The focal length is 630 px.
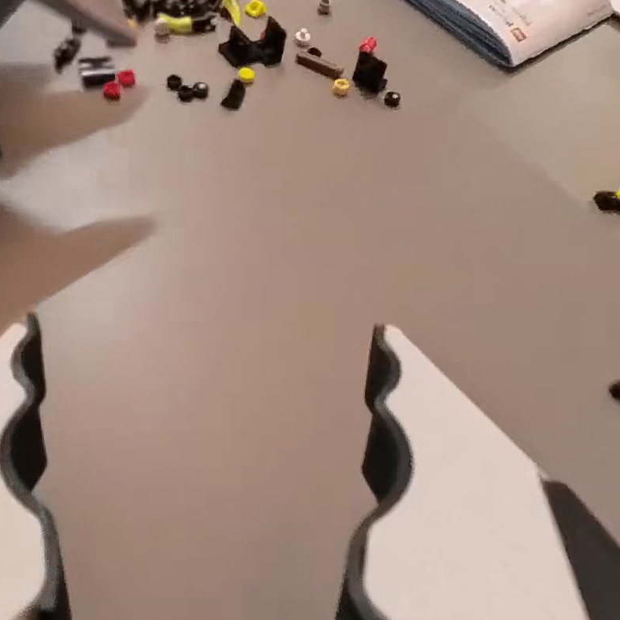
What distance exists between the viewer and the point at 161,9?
34.2cm

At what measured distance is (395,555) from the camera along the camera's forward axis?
77mm

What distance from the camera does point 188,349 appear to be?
234mm

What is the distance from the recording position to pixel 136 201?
0.270 metres

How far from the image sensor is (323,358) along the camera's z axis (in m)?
0.248

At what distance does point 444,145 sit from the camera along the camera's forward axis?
33.8cm

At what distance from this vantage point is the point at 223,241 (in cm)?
26.9

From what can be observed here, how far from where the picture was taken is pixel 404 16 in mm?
396
